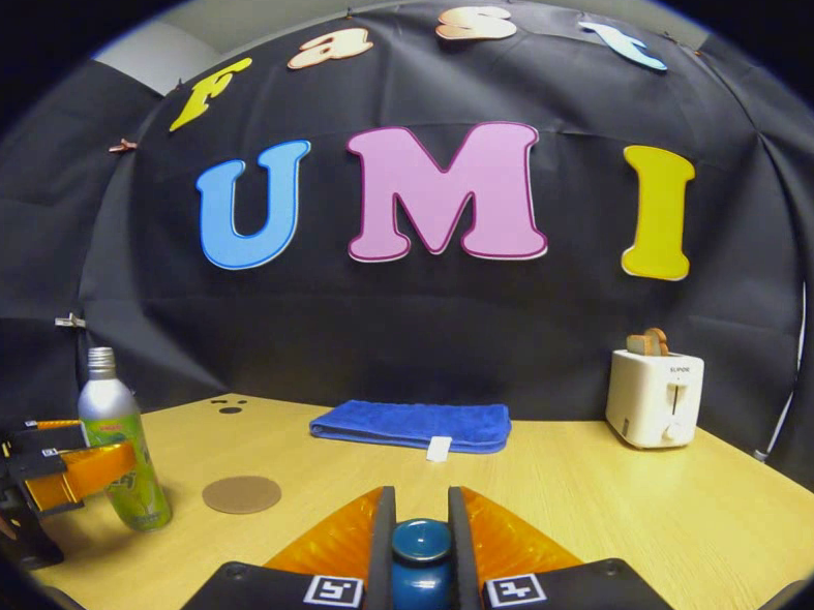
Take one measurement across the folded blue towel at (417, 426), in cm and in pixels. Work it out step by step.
Real size ≈ 37.1 cm
Opposite edges: (310, 424), (510, 429)
Size in the image = √((510 - 310)² + (429 - 424)²) = 200 px
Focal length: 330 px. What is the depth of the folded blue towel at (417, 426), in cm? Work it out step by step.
Distance from the camera = focal length · real size / size in the image = 330 · 37.1 / 200 = 61.2 cm
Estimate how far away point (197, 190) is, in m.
0.670
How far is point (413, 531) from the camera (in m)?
0.102
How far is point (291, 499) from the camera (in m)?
0.334
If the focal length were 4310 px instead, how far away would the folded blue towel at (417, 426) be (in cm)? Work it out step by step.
Distance from the camera = focal length · real size / size in the image = 4310 · 37.1 / 200 = 799.5 cm
